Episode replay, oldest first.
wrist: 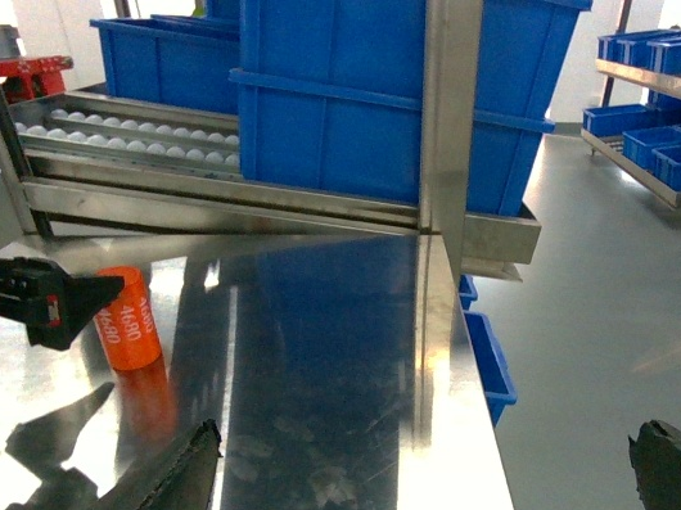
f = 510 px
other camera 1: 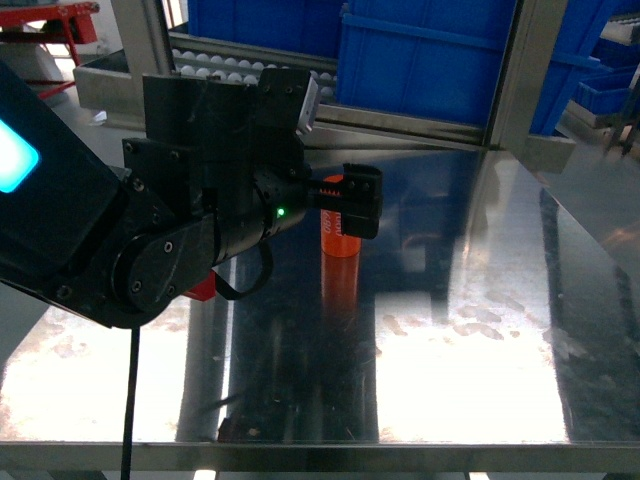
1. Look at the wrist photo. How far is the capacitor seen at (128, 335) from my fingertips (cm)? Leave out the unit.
41
